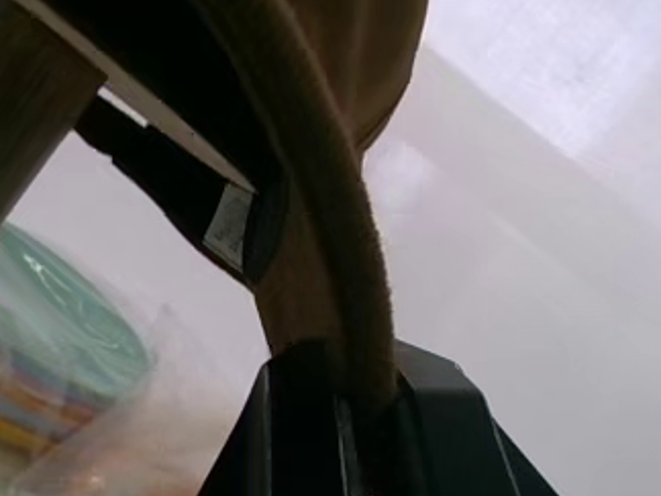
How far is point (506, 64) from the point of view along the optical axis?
55.6 centimetres

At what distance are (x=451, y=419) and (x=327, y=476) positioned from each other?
13 millimetres

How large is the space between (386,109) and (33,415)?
0.944 feet

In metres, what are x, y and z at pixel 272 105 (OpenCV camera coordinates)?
(-0.005, -0.012, 0.069)

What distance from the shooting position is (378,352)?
0.077 m

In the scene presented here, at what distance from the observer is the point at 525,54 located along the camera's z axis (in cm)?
55.6

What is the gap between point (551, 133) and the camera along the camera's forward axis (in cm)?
55.6

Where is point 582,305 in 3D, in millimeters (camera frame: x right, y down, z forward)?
(164, 39, 555)

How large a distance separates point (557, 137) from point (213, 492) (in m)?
0.519

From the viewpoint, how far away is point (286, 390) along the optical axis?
7.7cm

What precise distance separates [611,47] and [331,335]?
0.528 meters

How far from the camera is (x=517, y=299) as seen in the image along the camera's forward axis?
21.82 inches

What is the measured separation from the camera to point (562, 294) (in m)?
0.555

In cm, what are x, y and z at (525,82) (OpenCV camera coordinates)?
(12.5, -10.7, 55.6)

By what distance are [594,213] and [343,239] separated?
1.673ft

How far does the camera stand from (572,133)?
55.6cm

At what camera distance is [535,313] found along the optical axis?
55.5 cm
